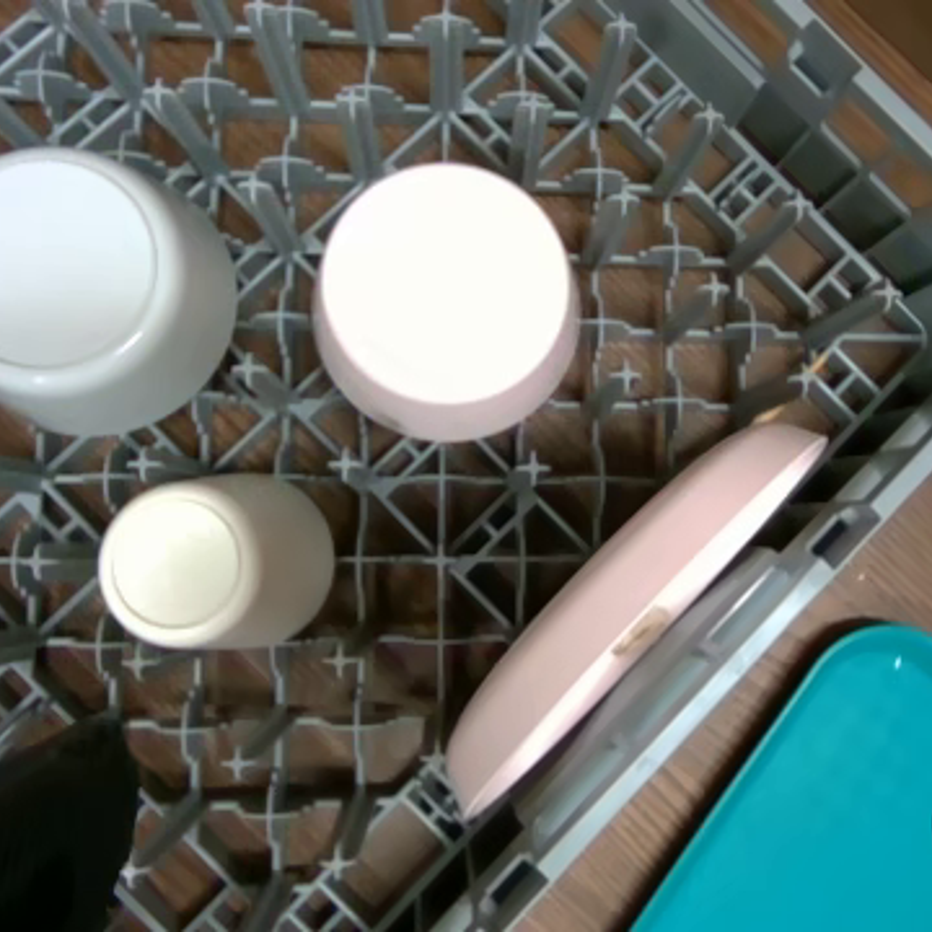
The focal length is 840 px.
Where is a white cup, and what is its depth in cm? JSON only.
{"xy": [76, 267], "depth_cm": 31.4}
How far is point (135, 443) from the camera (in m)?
0.387
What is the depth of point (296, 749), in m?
0.393
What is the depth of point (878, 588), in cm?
43.9
